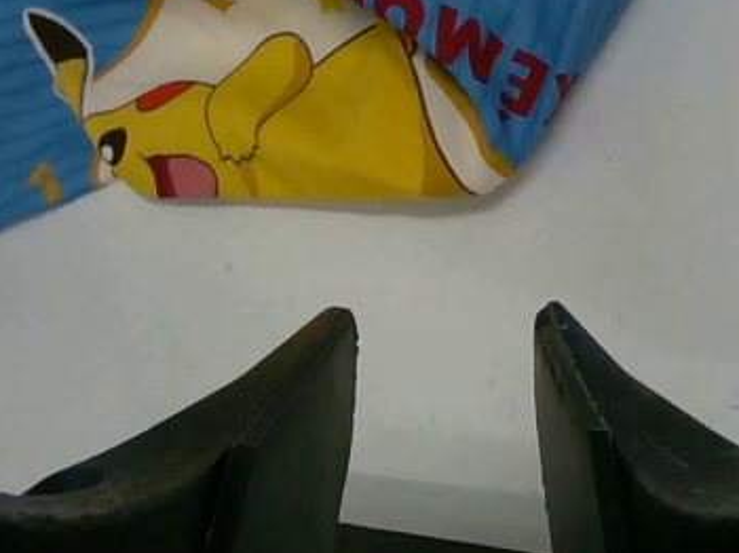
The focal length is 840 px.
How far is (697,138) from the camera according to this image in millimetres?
252

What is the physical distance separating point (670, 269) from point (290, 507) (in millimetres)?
186

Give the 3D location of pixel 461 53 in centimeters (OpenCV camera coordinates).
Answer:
(2.9, -7.1, 26.1)

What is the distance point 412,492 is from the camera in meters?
0.295

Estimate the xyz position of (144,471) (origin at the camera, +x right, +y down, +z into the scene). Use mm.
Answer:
(-21, 18, 82)

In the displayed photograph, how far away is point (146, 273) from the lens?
1.290 ft

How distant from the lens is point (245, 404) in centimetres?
10.2

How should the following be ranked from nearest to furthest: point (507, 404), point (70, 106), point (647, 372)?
point (647, 372) < point (507, 404) < point (70, 106)

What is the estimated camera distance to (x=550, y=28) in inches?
10.23

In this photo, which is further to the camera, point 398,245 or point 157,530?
point 398,245

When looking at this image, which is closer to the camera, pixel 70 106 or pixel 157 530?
pixel 157 530

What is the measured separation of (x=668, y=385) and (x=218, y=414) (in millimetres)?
184

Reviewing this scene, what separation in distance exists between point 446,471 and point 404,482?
0.018 metres

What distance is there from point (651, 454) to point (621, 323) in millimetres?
187

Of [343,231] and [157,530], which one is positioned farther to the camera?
[343,231]

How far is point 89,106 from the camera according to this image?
41.0cm

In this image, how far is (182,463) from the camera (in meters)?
0.085

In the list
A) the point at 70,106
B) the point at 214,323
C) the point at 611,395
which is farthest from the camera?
the point at 70,106

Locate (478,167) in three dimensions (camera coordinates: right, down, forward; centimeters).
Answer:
(3.6, -3.6, 27.5)

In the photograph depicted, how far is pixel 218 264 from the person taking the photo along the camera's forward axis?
0.367m

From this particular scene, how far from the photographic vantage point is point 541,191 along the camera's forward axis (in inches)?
11.09

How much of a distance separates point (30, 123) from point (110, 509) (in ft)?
1.381
